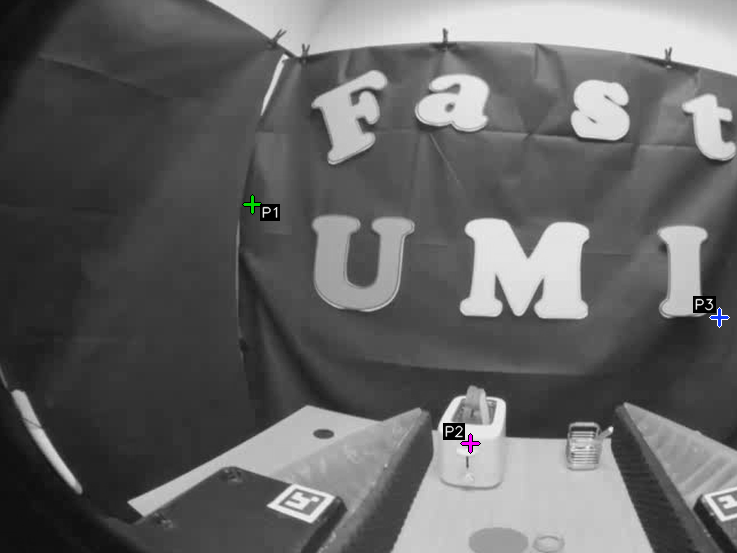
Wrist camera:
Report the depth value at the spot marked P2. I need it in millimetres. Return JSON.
{"value_mm": 615}
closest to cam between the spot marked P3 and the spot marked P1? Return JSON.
{"value": "spot marked P3"}
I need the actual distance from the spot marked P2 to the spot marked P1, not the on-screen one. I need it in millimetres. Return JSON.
{"value_mm": 1059}
